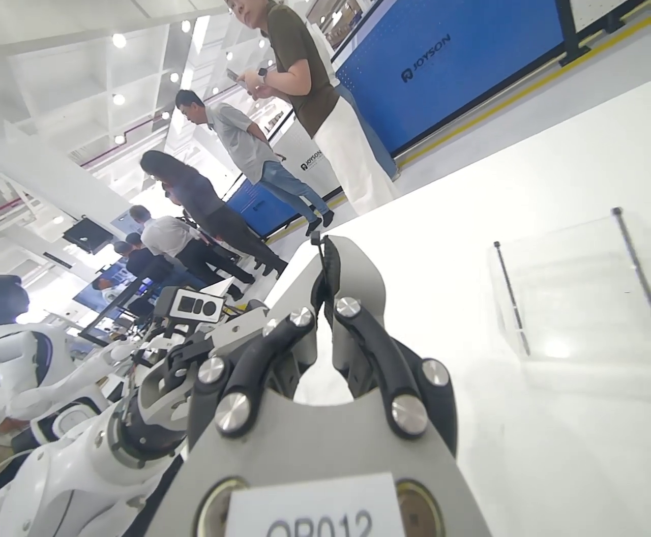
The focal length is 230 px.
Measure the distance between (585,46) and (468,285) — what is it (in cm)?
229.1

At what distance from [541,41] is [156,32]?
15.586ft

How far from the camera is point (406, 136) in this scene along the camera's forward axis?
7.082ft

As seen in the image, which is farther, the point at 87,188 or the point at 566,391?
the point at 87,188

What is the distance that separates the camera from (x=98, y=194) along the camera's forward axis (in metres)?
2.904

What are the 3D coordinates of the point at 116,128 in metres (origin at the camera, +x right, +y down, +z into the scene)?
(-3.782, -2.047, 3.774)

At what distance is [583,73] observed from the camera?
1.343 metres

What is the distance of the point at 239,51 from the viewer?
14.093ft

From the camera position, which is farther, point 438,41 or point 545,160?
point 438,41

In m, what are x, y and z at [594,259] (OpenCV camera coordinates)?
(0.221, 0.007, 0.198)

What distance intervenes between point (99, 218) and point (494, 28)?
444.0cm

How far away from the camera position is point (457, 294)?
265 mm

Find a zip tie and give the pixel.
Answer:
(316, 239)

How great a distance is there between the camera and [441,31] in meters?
1.585

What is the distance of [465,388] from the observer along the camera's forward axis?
0.201m

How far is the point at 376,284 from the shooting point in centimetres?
10.0

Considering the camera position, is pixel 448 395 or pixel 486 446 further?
pixel 486 446

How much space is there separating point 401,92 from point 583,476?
2.344 metres
